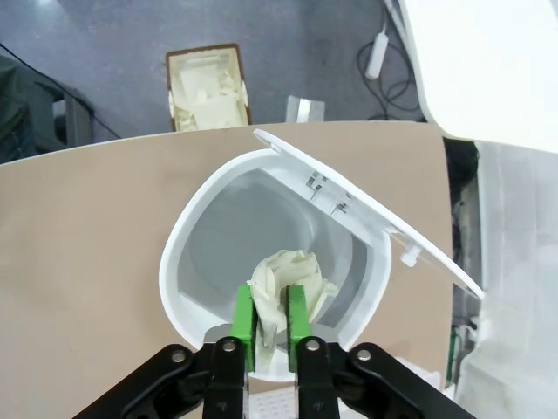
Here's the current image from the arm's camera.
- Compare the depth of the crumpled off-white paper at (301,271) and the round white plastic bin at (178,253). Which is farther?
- the round white plastic bin
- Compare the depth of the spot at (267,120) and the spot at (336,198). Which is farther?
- the spot at (267,120)
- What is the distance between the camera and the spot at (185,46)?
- 1109 millimetres
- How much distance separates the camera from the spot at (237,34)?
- 1153 millimetres
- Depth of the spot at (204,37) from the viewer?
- 1125 millimetres
